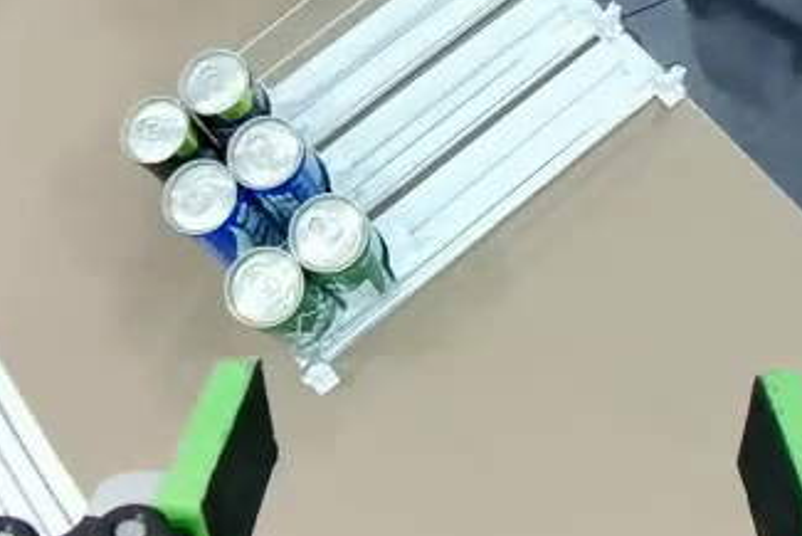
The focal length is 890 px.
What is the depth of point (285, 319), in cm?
53.9
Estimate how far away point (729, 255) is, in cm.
67.8
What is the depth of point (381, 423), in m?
0.644
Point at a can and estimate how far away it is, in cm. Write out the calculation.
Location: (206, 203)
Edges: (194, 237), (243, 192)
Size in the image = sqrt((243 - 194)**2 + (237 - 192)**2) = 67 px
Real size ~ 4.4 cm
Distance from the camera = focal length * real size / size in the image = 890 * 4.4 / 67 = 58.4 cm
